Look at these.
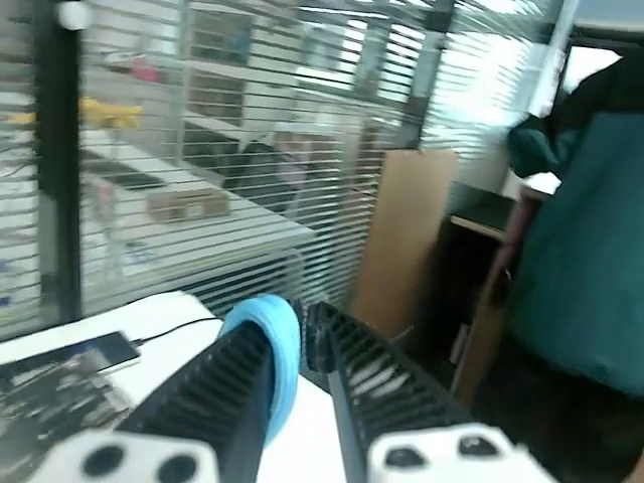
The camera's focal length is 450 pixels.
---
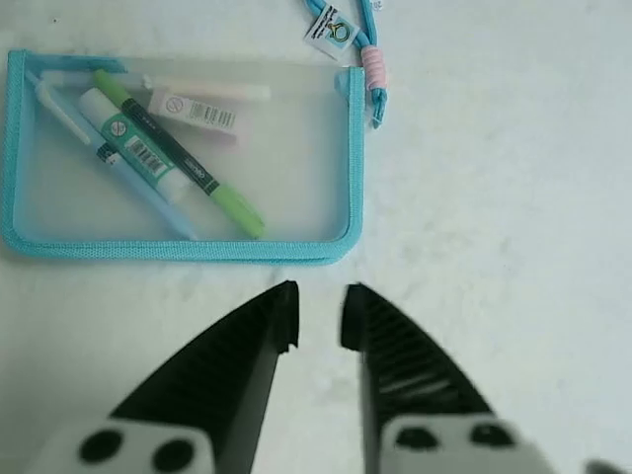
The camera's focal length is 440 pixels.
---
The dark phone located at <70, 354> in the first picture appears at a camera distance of sixty-three centimetres.
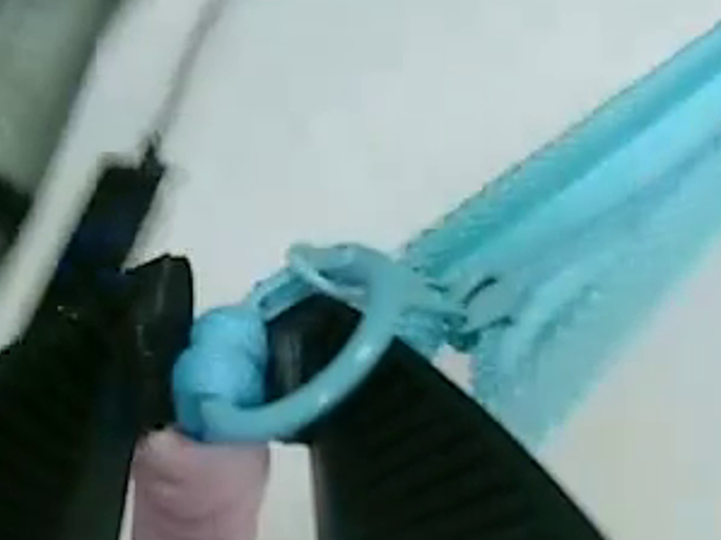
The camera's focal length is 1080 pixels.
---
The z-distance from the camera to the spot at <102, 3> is eighty-three centimetres.
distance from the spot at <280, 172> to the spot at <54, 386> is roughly forty-seven centimetres
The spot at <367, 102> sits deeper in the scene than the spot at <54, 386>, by forty-five centimetres.
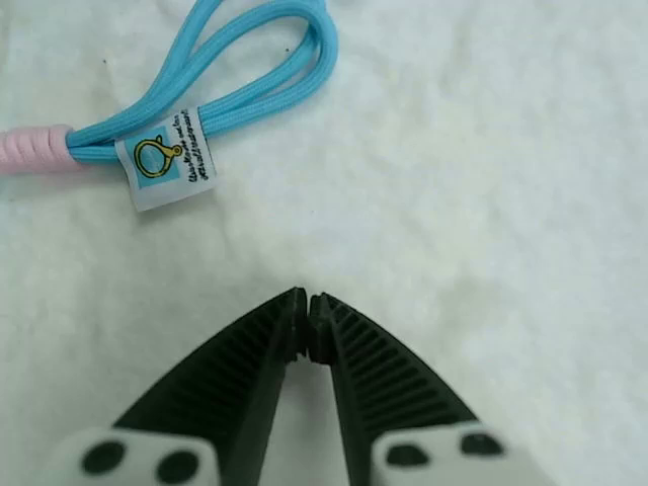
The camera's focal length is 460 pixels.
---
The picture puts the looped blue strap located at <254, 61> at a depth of sixteen centimetres.
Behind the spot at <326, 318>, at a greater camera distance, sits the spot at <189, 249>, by four centimetres.
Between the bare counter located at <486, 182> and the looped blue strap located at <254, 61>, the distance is nine centimetres.
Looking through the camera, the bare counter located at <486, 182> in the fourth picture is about fifteen centimetres away.
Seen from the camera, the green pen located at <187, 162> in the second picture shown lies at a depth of twenty-nine centimetres.
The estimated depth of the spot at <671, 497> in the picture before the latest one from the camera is thirty-eight centimetres.
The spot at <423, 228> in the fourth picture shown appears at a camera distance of fifteen centimetres.
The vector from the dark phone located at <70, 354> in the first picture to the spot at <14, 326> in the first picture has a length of twelve centimetres.
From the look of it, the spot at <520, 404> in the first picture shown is one hundred fifteen centimetres from the camera.
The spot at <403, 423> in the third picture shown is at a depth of eleven centimetres.
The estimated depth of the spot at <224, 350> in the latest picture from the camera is eleven centimetres.
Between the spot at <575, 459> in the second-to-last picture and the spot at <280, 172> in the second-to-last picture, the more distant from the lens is the spot at <280, 172> in the second-to-last picture.
